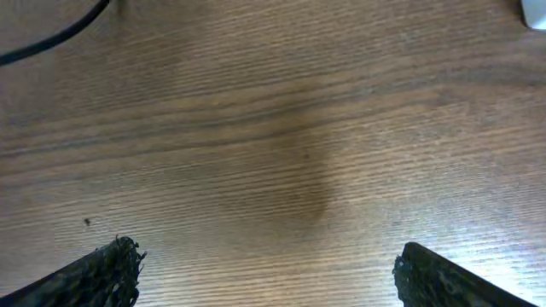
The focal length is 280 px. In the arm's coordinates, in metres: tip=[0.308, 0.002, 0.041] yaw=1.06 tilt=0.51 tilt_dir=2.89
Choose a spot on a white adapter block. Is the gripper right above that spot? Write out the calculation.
White adapter block: at (533, 18)
Spot straight below the gripper: (284, 225)
Offset right in the image: about 0.114 m
Offset up in the image: about 0.098 m
Image right, in the arm's axes = (cos(yaw), sin(yaw)) = (cos(1.06), sin(1.06)) = (0.489, 0.872)
Image up, in the arm's axes = (-sin(yaw), cos(yaw)) = (-0.872, 0.489)
Move = offset right * image right + offset up * image up = 0.114 * (0.489, 0.872) + 0.098 * (-0.872, 0.489) = (-0.030, 0.147) m
New position = tip + move = (0.308, 0.002) + (-0.030, 0.147) = (0.278, 0.149) m
Distance to move = sqrt((-0.030)^2 + 0.147^2) = 0.150 m
Lined up (within 0.02 m)? 0.150 >= 0.02, so no
